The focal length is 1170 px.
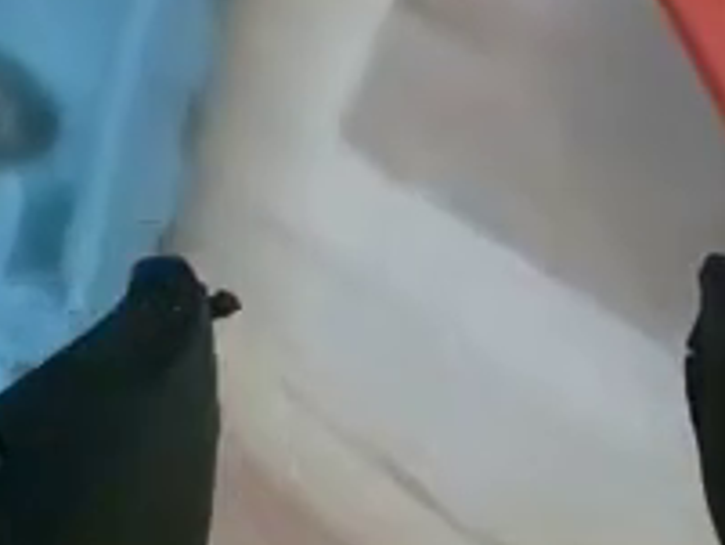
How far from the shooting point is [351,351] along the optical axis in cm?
19.8

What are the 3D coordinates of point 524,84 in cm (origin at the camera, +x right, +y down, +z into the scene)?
(2.5, -2.9, 17.5)

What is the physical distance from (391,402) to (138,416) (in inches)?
4.73

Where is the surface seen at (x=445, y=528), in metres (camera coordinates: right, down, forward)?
(0.013, 0.039, 0.190)

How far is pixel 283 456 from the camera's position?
0.208 m

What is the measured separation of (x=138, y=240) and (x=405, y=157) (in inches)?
1.99

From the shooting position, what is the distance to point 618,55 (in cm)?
16.6

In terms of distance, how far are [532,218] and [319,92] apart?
0.046 meters

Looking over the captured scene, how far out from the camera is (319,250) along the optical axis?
20.1 centimetres

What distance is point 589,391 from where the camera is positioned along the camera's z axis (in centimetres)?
17.3

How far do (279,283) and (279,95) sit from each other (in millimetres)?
33

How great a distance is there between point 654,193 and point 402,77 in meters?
0.046

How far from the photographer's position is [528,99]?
17.5cm

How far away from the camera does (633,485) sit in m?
0.171

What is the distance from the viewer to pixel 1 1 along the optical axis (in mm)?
230

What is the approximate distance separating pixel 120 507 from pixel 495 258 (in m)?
0.114

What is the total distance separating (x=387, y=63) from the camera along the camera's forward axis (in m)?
0.190

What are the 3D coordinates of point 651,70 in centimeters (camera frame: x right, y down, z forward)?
(4.1, -2.9, 16.4)
